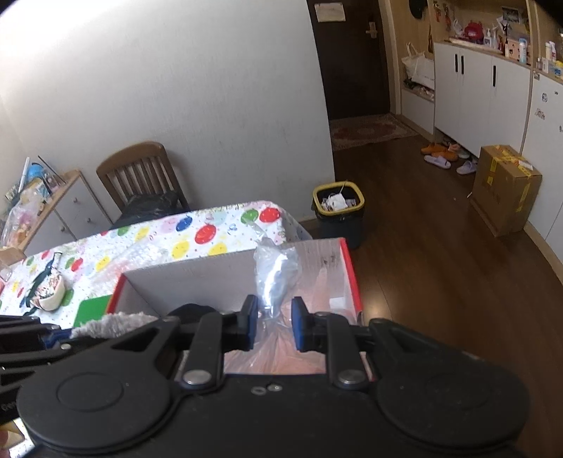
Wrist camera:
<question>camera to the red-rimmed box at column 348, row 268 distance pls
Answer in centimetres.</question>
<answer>22.6cm</answer>
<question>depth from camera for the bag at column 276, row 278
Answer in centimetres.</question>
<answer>13.0cm</answer>
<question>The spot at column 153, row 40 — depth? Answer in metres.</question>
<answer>0.735m</answer>
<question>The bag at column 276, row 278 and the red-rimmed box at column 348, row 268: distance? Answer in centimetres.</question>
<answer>11.7cm</answer>
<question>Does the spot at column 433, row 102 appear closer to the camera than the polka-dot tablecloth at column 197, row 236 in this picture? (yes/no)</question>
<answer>no</answer>
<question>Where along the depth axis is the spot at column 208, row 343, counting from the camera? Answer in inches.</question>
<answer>2.8in</answer>
